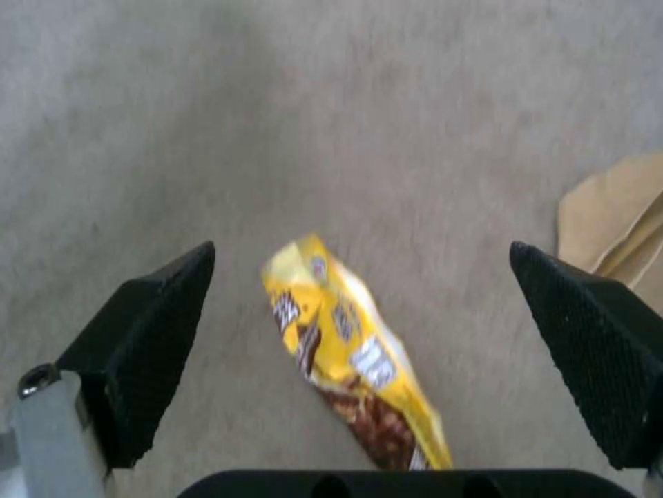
Query: i need the depth for the spot at pixel (x=24, y=59)
Write numbers in words.
Result: three hundred forty-seven millimetres
Query: does the spot at pixel (x=126, y=250) exceed 480 millimetres in distance from the camera
(Y/N)
Result: N
Query: whether the spot at pixel (x=290, y=453) is farther from the viewer than the spot at pixel (x=234, y=48)
(Y/N)
Result: N
Query: The spot at pixel (x=470, y=357) is how far from the camera? Write numbers in words.
Result: two hundred seventy-five millimetres
Query: Give me the depth of the spot at pixel (x=49, y=257). Write numbers in words.
Result: two hundred eighty-six millimetres
Query: Depth estimate for the spot at pixel (x=471, y=298), please. Write numbers in words.
Result: two hundred eighty-seven millimetres
Query: Distance, the spot at pixel (x=290, y=453) to the spot at pixel (x=234, y=48)? Write numbers in words.
Result: two hundred ninety-nine millimetres
